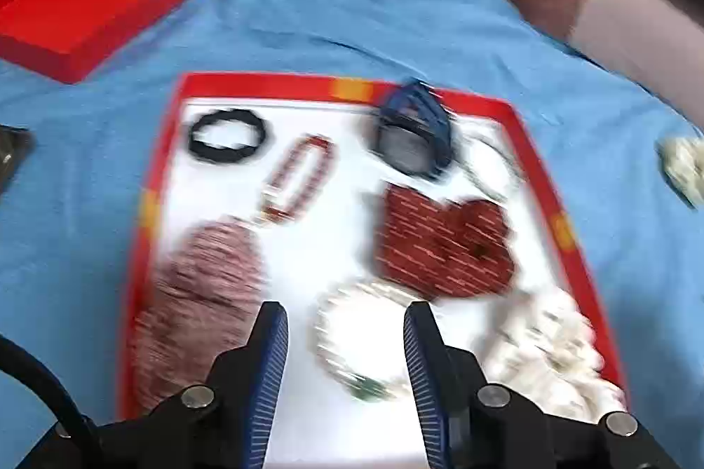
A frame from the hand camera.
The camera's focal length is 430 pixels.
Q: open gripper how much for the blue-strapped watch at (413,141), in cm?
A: 6 centimeters or so.
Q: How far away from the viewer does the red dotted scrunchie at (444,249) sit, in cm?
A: Approximately 23 centimeters.
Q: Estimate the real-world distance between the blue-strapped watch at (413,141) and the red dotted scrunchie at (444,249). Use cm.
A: It's about 8 centimeters.
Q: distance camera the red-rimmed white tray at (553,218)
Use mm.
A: 283 millimeters or so.
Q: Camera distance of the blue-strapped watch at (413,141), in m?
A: I'd say 0.28 meters.
